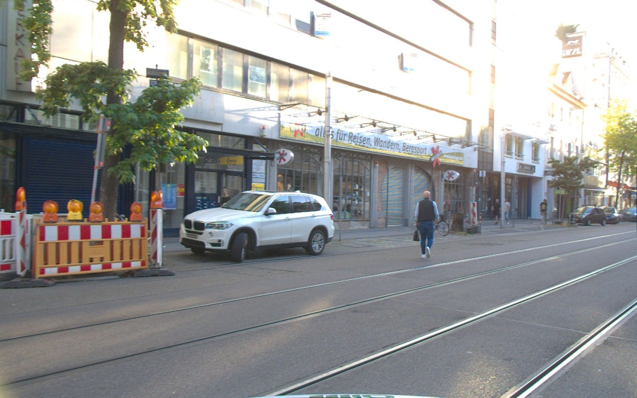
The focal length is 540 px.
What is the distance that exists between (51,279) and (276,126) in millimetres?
12902

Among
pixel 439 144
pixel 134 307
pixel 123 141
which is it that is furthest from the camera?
pixel 439 144

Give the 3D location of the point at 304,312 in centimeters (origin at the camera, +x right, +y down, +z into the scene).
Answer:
(-28, 158, 762)

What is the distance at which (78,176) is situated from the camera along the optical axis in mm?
15682

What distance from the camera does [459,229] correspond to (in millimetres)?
25856

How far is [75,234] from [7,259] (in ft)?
4.61

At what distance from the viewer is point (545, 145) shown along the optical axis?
4688 cm

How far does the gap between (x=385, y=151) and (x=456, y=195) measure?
9.73 m

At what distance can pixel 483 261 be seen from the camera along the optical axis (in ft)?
48.8

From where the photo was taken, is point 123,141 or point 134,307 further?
point 123,141

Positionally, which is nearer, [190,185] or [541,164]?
[190,185]

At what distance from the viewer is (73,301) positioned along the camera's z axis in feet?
27.8

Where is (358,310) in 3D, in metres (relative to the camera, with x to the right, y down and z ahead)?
(0.52, 1.63, 7.99)

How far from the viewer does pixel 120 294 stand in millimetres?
9022

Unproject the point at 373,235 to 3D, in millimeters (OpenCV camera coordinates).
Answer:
(2234, 1715, 24156)

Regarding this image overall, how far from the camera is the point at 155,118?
11.3 meters

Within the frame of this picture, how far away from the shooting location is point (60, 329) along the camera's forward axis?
647 cm

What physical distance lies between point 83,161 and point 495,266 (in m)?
12.0

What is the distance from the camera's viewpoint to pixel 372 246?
1978cm

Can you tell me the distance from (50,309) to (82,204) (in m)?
8.84

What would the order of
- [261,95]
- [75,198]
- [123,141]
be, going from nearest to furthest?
[123,141] → [75,198] → [261,95]

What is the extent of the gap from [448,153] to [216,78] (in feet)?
57.4

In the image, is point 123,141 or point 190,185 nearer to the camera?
point 123,141
